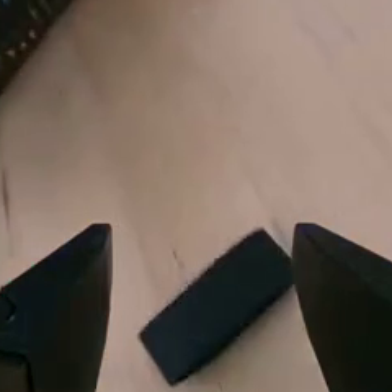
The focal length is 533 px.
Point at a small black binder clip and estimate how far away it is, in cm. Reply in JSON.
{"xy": [214, 306], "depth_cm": 16.5}
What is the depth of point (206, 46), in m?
0.230
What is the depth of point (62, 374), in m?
0.070
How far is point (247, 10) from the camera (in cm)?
23.1
